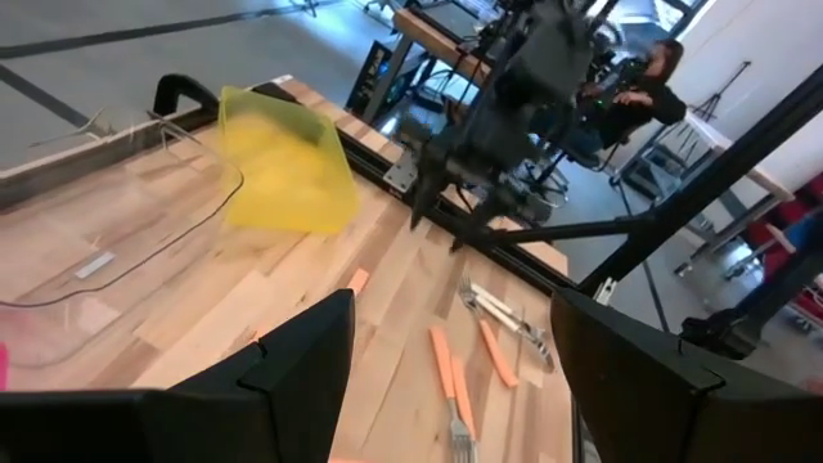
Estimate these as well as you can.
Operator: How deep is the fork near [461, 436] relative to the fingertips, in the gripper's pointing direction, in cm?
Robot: 28.5 cm
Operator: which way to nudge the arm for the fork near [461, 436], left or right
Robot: right
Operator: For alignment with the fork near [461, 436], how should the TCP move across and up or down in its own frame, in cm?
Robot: right 4.2 cm; down 33.6 cm
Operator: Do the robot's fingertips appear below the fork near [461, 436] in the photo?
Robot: no
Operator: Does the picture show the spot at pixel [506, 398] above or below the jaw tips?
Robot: below
